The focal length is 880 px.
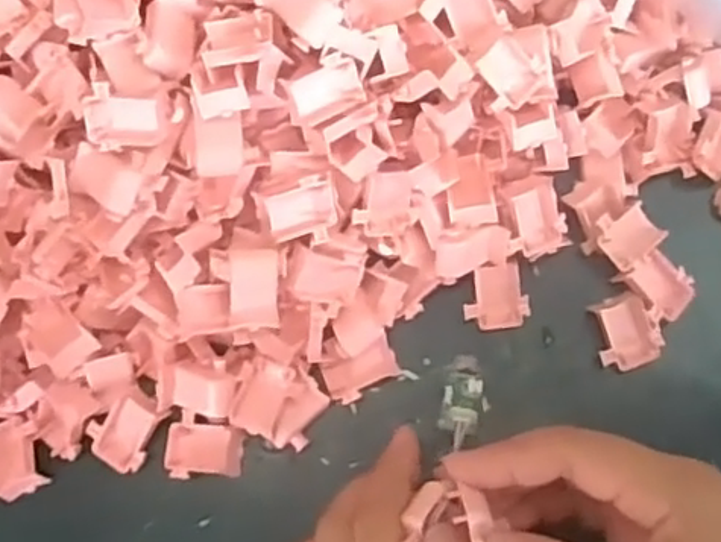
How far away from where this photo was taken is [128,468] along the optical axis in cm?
39.8

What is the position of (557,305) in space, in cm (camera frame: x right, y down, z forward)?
(9.2, 1.6, 40.5)

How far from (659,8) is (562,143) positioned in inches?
3.38

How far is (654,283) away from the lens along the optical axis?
391mm

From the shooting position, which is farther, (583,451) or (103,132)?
(103,132)

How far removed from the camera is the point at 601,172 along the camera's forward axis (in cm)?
39.7

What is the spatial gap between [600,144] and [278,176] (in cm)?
14.7

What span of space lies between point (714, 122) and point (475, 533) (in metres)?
0.220

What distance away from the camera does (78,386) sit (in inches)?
15.46

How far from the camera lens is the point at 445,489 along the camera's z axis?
320mm

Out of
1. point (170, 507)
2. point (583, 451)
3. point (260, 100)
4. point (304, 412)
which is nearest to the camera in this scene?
point (583, 451)

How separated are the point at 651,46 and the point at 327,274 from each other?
0.189 metres

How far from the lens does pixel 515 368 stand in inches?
15.88

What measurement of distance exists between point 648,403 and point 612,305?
1.84 inches

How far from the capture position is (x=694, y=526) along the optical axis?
0.286 meters

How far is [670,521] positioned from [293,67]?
226 mm

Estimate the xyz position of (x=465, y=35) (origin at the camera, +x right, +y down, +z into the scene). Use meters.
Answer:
(0.045, -0.101, 0.372)

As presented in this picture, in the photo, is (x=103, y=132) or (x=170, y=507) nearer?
(x=103, y=132)

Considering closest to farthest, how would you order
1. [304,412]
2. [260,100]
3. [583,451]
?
[583,451] → [260,100] → [304,412]

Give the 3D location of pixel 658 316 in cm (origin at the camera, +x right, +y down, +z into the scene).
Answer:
(13.3, 2.0, 38.8)

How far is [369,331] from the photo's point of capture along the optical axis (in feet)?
1.269

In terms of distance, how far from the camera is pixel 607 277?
1.329 ft

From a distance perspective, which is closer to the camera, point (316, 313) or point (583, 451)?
point (583, 451)
